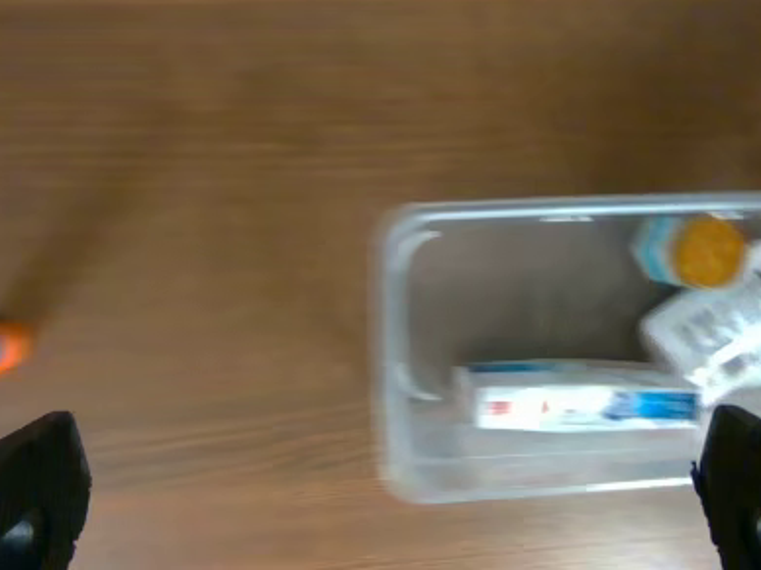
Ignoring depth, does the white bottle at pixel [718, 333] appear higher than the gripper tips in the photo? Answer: yes
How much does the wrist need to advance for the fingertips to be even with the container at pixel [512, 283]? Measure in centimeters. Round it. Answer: about 26 centimeters
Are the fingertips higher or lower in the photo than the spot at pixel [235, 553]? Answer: higher
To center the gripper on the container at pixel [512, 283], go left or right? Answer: right
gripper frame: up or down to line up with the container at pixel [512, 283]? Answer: down
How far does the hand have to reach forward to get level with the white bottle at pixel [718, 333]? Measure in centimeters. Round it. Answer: about 22 centimeters
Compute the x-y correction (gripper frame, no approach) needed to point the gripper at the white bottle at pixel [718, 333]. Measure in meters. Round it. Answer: right 0.18 meters, then down 0.15 meters
